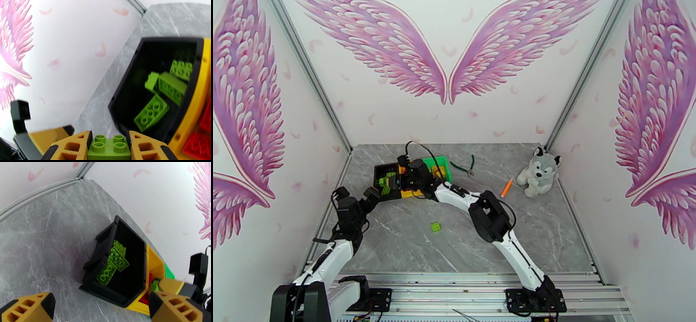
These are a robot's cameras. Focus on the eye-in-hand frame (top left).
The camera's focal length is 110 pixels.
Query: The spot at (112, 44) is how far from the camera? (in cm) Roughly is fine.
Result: The camera is 44 centimetres from the spot at (112, 44).
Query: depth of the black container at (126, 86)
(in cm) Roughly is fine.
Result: 18 centimetres.
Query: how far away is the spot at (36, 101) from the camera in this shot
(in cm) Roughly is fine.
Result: About 40 centimetres from the camera.
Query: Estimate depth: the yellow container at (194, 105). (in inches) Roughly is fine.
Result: About 3 inches from the camera.
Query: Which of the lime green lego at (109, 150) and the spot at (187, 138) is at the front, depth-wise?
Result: Pretty sure it's the lime green lego at (109, 150).
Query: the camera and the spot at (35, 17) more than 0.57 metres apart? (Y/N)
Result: N
